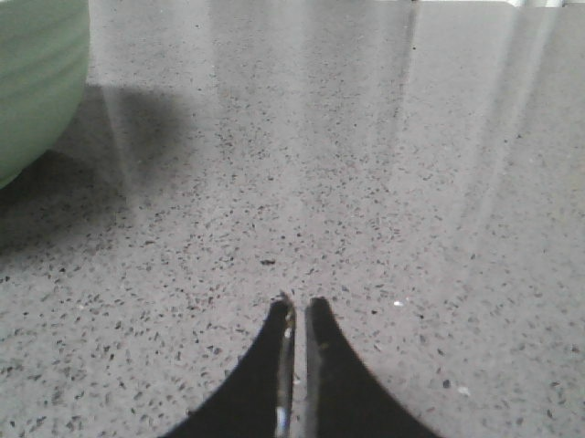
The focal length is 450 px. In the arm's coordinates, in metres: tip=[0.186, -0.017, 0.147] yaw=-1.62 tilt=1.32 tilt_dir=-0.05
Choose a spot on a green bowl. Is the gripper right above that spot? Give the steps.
Green bowl: pixel (43, 32)
Spot straight below the gripper: (301, 410)
Gap right in the image ≈ -0.094 m
Gap up in the image ≈ 0.106 m
Image right, in the arm's axes = (cos(yaw), sin(yaw)) = (cos(-1.62), sin(-1.62)) = (-0.049, -0.999)
Image up, in the arm's axes = (-sin(yaw), cos(yaw)) = (0.999, -0.049)
Move = gap right * image right + gap up * image up = -0.094 * (-0.049, -0.999) + 0.106 * (0.999, -0.049) = (0.111, 0.089) m
Target = tip + move = (0.186, -0.017) + (0.111, 0.089) = (0.297, 0.072) m
Length of the move = sqrt(0.111^2 + 0.089^2) = 0.142 m
Lined up (within 0.02 m)? 0.142 >= 0.02, so no
